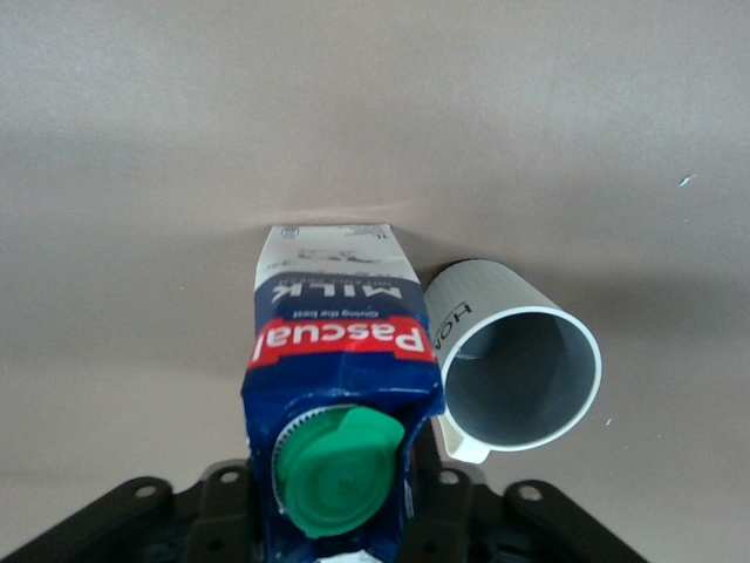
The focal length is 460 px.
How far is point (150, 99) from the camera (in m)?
0.260
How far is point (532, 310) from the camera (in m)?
0.206
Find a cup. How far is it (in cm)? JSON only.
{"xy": [519, 360], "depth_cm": 28.7}
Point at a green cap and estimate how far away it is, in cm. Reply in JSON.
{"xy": [334, 474], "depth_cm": 10.9}
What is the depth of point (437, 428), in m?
0.307
